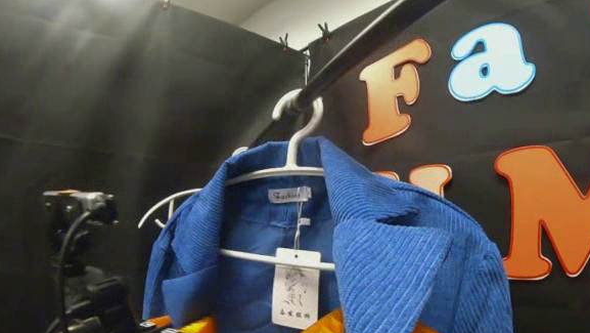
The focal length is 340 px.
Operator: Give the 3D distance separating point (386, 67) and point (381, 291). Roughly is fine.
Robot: Around 106 centimeters.
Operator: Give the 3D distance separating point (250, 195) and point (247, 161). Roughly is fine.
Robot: Around 4 centimeters.
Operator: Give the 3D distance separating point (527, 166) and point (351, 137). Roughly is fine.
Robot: Around 64 centimeters.
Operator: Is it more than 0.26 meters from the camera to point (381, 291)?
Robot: No.
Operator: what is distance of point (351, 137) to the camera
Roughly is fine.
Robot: Around 113 centimeters.
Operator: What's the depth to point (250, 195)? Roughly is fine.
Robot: Around 37 centimeters.
